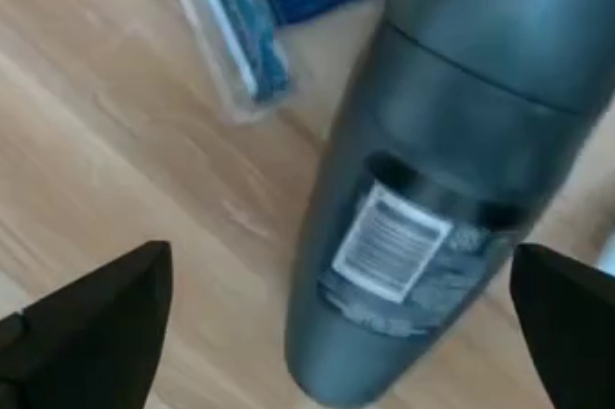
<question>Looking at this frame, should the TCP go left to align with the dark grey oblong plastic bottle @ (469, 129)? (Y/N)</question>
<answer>N</answer>
